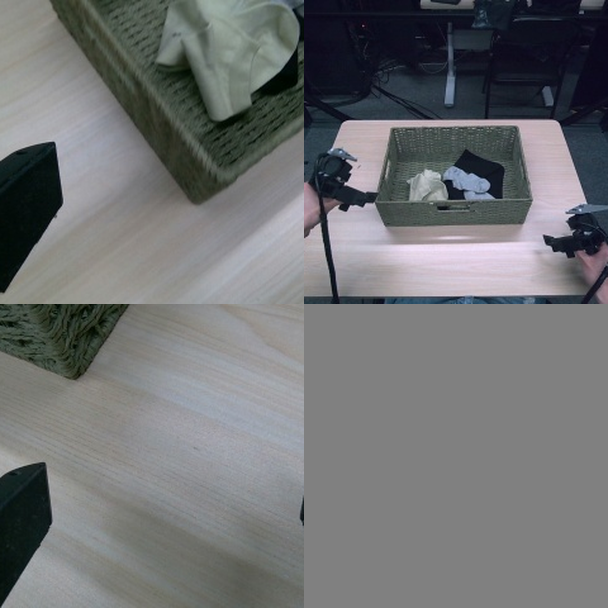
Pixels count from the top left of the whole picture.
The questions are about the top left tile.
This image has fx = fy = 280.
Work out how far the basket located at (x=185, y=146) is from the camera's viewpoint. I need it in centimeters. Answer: It's roughly 15.4 cm from the lens.
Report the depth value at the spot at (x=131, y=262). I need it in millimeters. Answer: About 245 mm.
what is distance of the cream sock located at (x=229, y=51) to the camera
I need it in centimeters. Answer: 24.2 cm or so.
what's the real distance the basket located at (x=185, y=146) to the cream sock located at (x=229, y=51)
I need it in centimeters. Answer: About 13.4 cm, straight-line.
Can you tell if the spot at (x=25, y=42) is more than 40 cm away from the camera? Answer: No.
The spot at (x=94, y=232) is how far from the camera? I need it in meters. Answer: That's 0.253 m.
